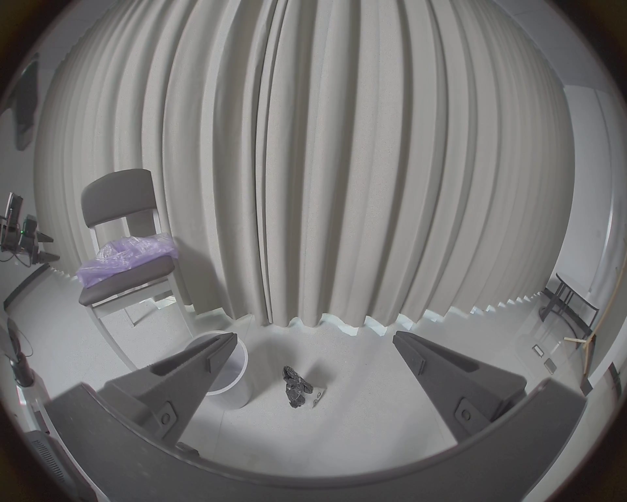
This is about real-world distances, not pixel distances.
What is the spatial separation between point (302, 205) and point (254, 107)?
0.394m

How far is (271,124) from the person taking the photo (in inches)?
18.21

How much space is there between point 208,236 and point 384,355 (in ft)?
3.308

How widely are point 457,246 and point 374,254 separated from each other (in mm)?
519

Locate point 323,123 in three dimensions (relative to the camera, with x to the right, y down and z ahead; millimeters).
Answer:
(35, -426, 480)

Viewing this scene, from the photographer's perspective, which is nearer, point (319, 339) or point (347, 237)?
point (347, 237)

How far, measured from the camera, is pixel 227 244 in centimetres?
66.8

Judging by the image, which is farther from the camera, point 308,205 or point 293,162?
point 308,205

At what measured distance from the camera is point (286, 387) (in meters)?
0.472

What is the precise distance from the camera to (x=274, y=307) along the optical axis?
765 mm

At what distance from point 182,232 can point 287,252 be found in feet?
1.592

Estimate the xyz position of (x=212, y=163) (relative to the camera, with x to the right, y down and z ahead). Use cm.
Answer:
(-36.2, -31.6, 50.7)

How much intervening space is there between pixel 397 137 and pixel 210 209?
0.759m

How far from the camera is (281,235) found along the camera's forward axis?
2.041 ft

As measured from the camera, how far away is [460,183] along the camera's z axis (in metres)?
0.547

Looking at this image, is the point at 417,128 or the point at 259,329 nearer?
the point at 417,128

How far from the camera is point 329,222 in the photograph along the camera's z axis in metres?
0.631

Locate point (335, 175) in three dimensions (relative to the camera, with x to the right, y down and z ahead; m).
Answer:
(0.080, -0.271, 0.565)

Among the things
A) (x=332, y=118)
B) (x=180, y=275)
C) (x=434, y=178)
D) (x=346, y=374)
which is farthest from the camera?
(x=180, y=275)

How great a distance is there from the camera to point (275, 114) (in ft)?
1.476

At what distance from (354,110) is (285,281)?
73.5cm

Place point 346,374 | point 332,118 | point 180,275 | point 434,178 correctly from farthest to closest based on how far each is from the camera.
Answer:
point 180,275 → point 346,374 → point 434,178 → point 332,118

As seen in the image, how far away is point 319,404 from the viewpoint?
49.2 centimetres
